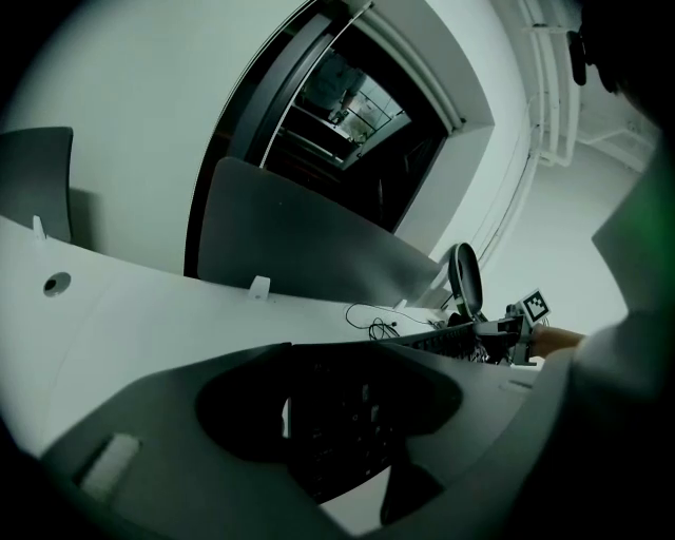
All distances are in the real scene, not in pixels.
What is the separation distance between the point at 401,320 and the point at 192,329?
63.9 centimetres

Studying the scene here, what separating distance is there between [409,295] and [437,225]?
352 mm

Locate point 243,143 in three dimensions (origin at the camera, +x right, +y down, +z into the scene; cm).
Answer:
(-25.1, -33.8, 33.4)

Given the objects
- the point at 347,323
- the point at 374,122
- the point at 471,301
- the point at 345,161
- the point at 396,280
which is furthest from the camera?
the point at 374,122

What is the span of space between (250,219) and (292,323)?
0.228 meters

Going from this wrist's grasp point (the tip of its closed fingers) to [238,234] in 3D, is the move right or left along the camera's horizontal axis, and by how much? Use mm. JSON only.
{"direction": "left", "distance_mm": 180}

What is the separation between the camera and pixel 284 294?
38.4 centimetres

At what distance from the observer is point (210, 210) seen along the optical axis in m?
0.214

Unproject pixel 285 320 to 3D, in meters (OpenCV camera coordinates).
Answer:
(-0.109, 0.115, 0.330)

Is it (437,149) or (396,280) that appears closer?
(396,280)

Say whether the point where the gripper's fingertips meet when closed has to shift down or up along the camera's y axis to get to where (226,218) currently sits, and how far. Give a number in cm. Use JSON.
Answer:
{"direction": "up", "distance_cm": 13.6}

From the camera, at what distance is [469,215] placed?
2.243 feet

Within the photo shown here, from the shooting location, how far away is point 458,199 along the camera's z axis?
57.9cm

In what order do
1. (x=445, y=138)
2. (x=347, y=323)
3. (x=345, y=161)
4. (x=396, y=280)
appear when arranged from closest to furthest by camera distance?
(x=347, y=323) < (x=396, y=280) < (x=445, y=138) < (x=345, y=161)

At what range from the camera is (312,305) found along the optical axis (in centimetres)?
41.9

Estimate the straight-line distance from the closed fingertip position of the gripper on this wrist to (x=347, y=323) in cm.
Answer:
32.9

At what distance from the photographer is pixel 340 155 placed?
1.489m

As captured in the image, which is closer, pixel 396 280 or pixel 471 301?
pixel 396 280

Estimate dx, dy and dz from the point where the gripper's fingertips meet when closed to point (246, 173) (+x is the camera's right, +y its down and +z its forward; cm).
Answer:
(-14.6, -20.0, 9.8)

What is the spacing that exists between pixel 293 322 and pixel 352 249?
0.217 meters

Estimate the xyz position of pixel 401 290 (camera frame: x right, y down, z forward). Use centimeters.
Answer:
(25.3, 8.9, 57.9)

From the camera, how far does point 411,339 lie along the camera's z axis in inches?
5.32

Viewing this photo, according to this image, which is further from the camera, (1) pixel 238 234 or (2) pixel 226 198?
(1) pixel 238 234

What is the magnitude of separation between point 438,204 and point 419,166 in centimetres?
25.5

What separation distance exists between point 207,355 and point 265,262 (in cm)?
19.8

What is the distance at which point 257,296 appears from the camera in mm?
334

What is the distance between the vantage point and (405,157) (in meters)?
0.783
